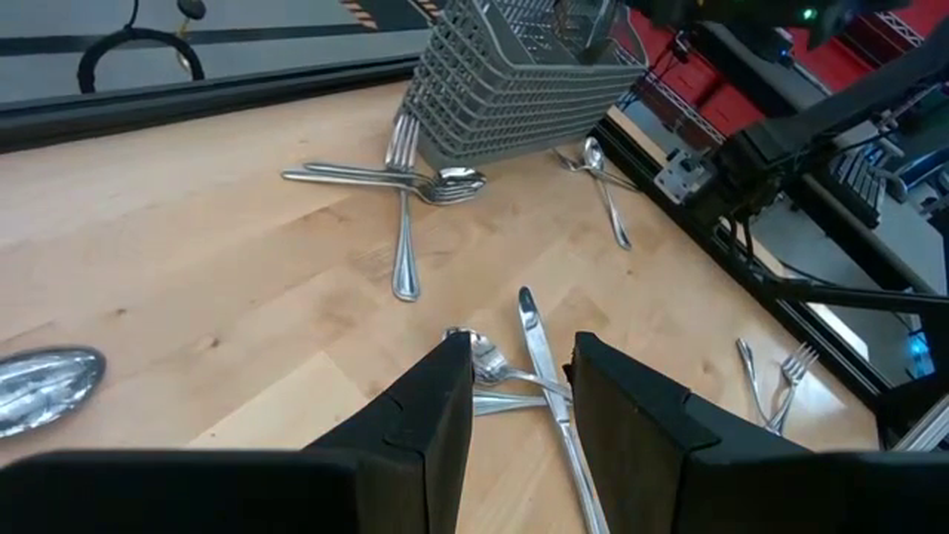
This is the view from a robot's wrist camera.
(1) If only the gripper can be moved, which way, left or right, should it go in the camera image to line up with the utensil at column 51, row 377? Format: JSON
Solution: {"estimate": "left"}
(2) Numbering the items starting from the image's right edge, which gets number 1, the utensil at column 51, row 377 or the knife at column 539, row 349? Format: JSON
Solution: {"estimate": "the knife"}
